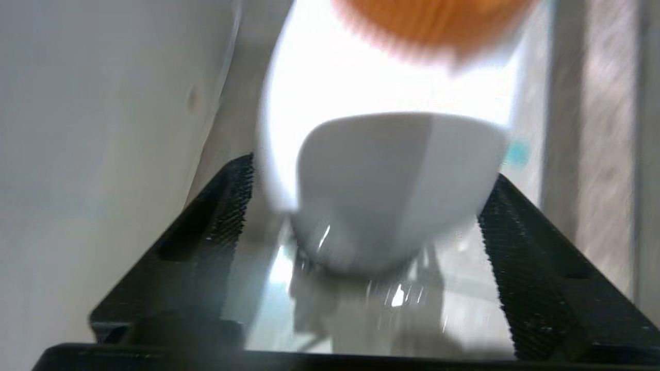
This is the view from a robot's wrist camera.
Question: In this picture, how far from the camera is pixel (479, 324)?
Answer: 26.1 cm.

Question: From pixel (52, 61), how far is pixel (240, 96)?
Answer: 16.2 cm.

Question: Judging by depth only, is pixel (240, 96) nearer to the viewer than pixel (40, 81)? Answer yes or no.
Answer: No.

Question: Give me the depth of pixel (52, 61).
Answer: 16.2 cm.

